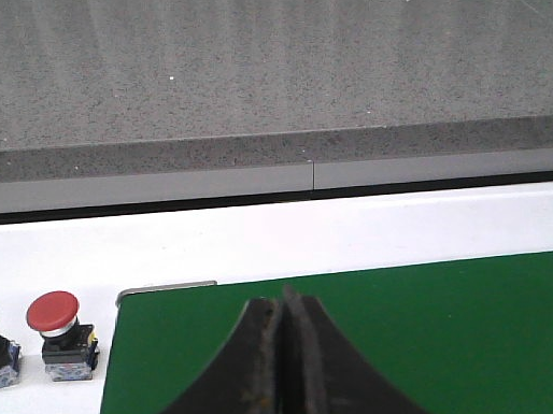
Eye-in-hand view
Q: Any idea how wide the red button is?
A: ~1.5 in.
